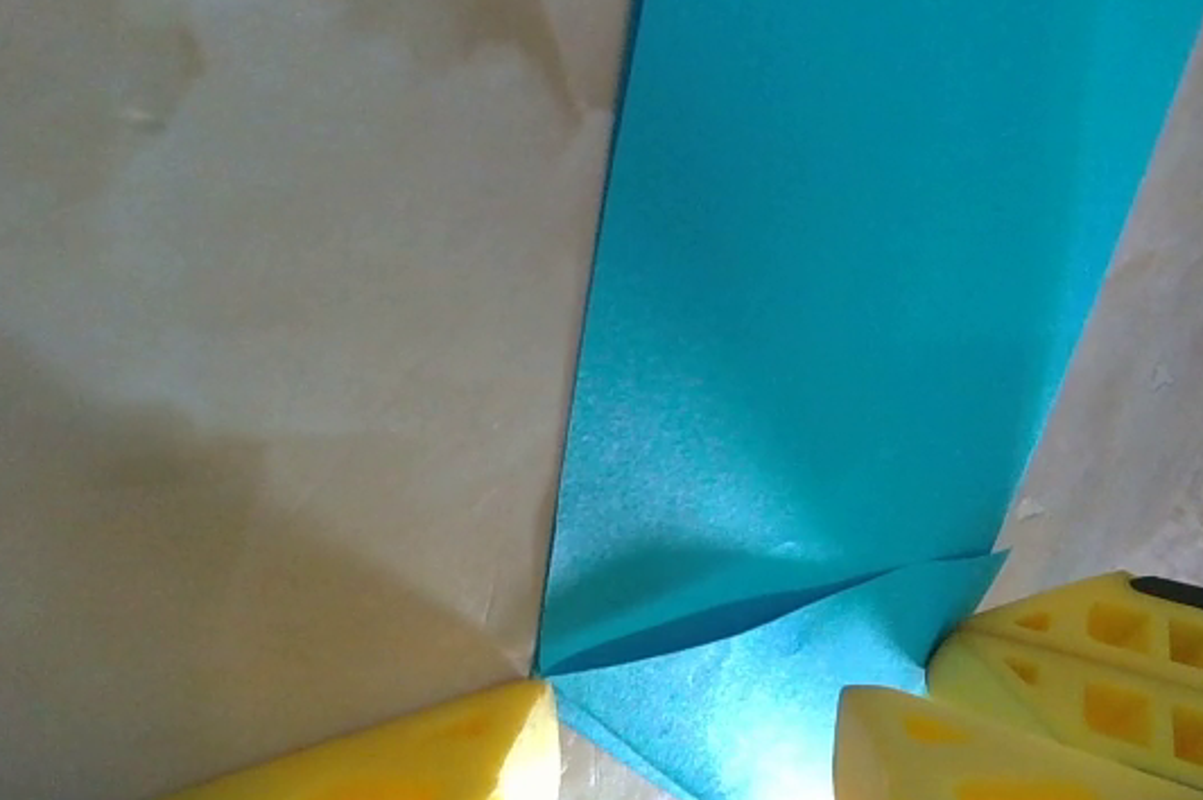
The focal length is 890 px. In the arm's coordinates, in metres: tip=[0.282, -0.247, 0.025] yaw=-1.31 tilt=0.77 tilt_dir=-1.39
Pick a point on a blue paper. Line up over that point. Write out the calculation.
Blue paper: pixel (907, 66)
Going straight down, the gripper lands at: (626, 669)
Gap right in the image ~ 0.038 m
Gap up in the image ~ 0.061 m
Image right, in the arm's axes = (cos(yaw), sin(yaw)) = (cos(-1.31), sin(-1.31)) = (0.258, -0.966)
Image up, in the arm's axes = (-sin(yaw), cos(yaw)) = (0.966, 0.258)
Move = gap right * image right + gap up * image up = 0.038 * (0.258, -0.966) + 0.061 * (0.966, 0.258) = (0.069, -0.021) m
Goal = tip + move = (0.282, -0.247) + (0.069, -0.021) = (0.351, -0.268) m
Length of the move = sqrt(0.069**2 + (-0.021)**2) = 0.072 m
Already lined up (within 0.02 m)? 0.072 >= 0.02, so no
